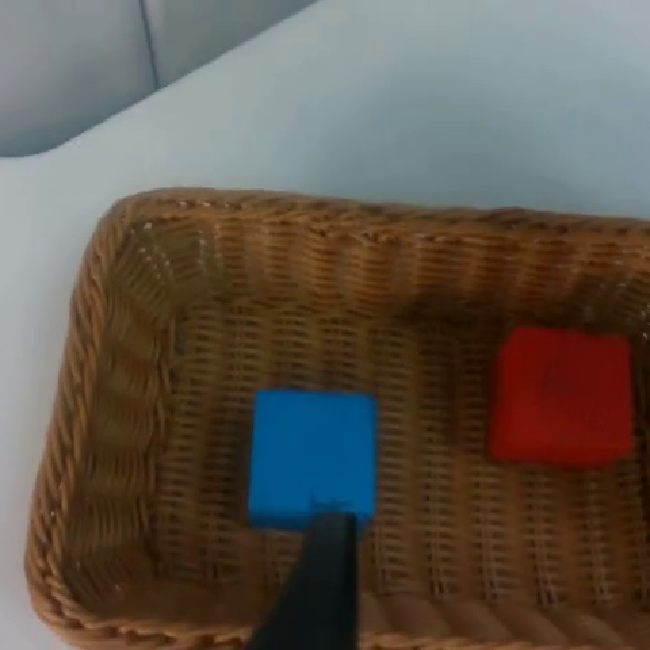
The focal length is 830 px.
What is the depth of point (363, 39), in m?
0.487
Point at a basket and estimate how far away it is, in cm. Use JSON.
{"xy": [217, 297], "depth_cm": 40.6}
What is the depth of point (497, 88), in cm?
47.9
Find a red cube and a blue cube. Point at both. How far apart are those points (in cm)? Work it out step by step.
Red cube: at (559, 412), depth ≈ 34.1 cm
Blue cube: at (313, 439), depth ≈ 33.1 cm
Difference in the image plane ≈ 10.1 cm
Depth difference = 34.1 − 33.1 = 1.0 cm
Distance = √(difference in the image plane² + depth difference²) = √(10.1² + 1.0²) = 10.1 cm
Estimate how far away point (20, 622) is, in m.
0.358
